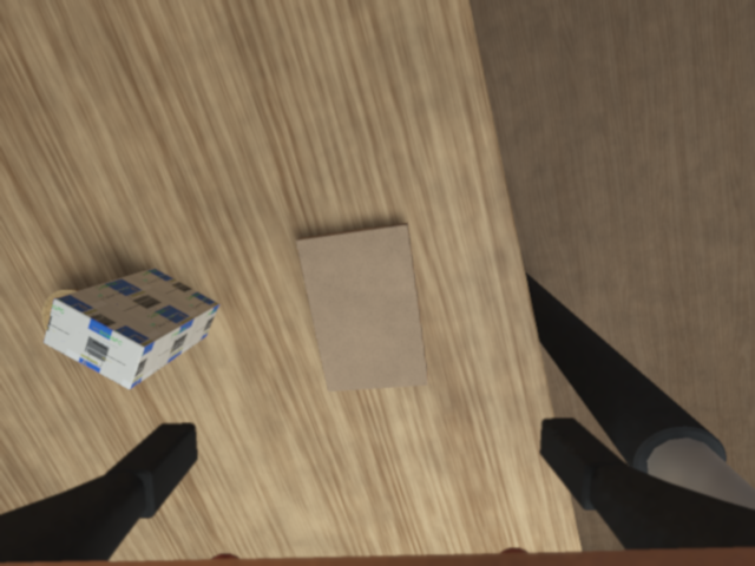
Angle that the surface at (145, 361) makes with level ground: 89 deg
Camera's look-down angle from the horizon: 73 deg
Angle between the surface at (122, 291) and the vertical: 0 deg
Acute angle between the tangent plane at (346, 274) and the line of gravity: 90 deg
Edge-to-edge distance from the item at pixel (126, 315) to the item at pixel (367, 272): 4.7 inches
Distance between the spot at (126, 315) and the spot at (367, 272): 9.1 inches
